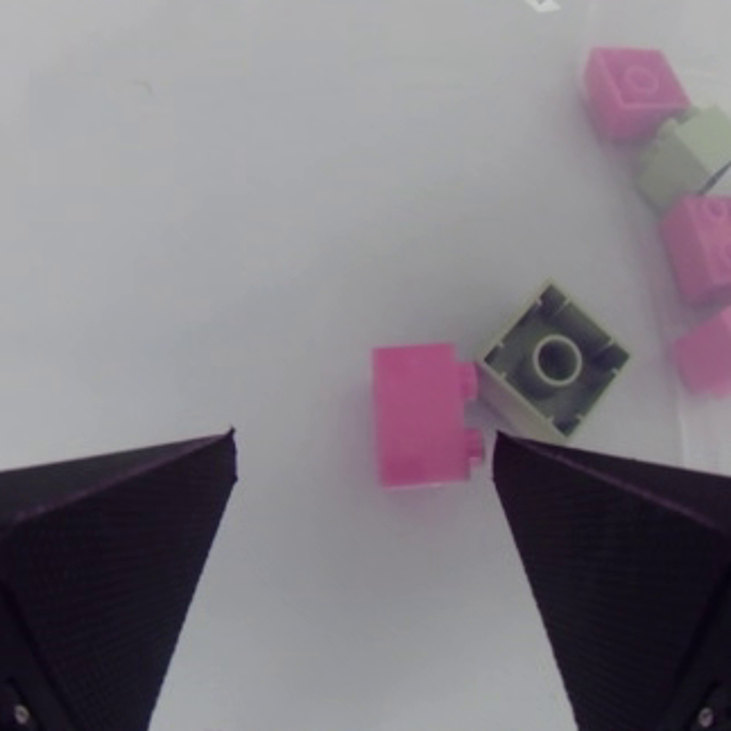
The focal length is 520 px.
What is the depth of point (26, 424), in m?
0.140
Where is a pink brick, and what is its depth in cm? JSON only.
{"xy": [424, 383], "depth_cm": 11.2}
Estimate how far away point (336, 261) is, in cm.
15.7
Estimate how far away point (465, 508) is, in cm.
13.1
